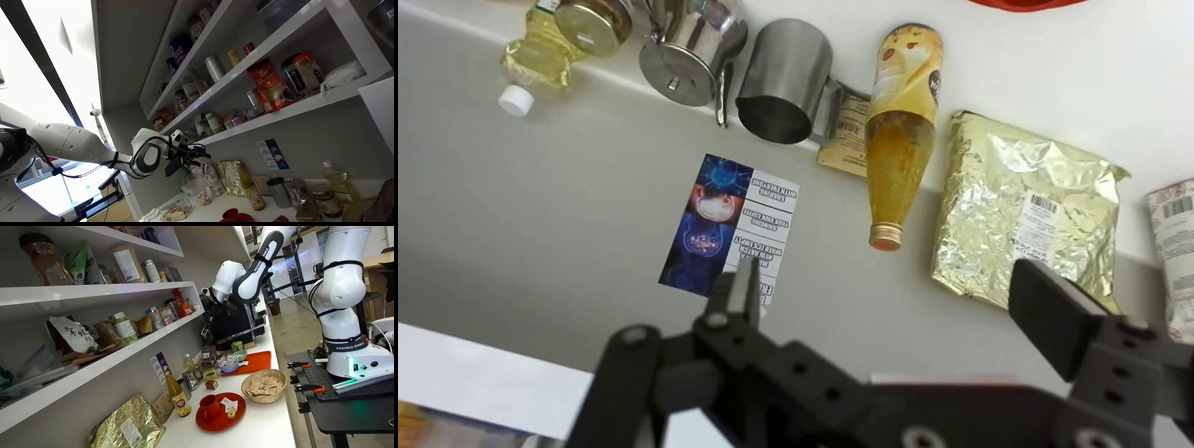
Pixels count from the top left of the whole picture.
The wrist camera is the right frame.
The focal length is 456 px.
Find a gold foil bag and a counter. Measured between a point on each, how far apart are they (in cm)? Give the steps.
Gold foil bag: at (989, 198), depth ≈ 60.8 cm
Counter: at (1020, 81), depth ≈ 56.6 cm
Difference in the image plane ≈ 14.5 cm
Depth difference = 60.8 - 56.6 = 4.2 cm
Total distance = √(difference in the image plane² + depth difference²) = √(14.5² + 4.2²) = 15.1 cm
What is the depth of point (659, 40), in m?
0.48
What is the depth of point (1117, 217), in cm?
69.0
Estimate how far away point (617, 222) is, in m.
0.51
